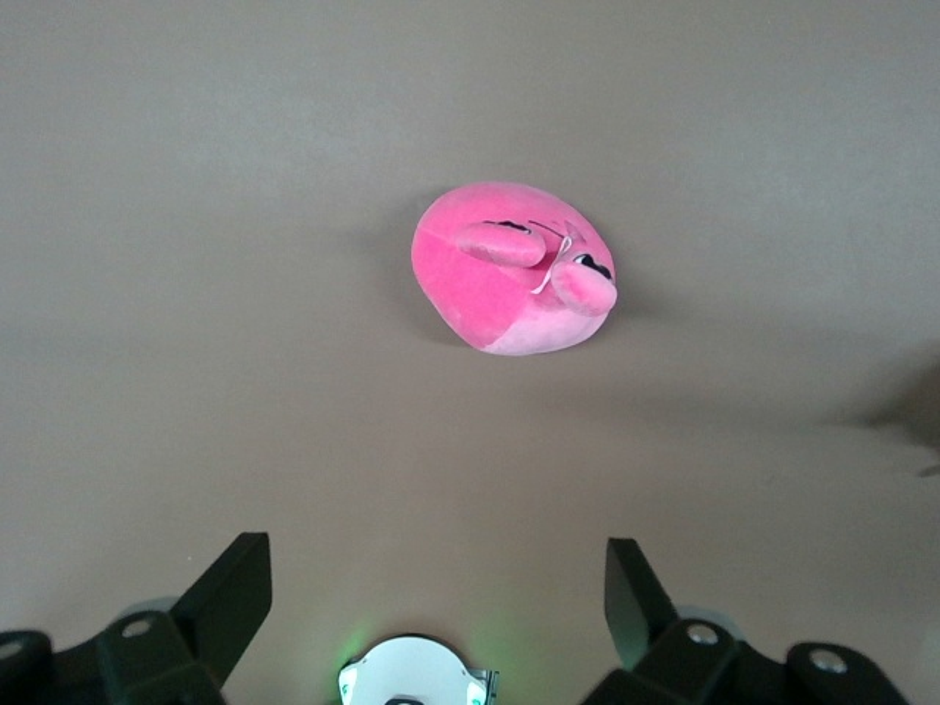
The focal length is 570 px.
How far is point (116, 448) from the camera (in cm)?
64.3
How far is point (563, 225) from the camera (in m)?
0.46
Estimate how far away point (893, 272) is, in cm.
55.4
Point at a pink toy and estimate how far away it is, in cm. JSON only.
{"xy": [514, 268], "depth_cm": 42.8}
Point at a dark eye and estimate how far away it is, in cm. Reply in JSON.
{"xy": [585, 260], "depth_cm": 41.7}
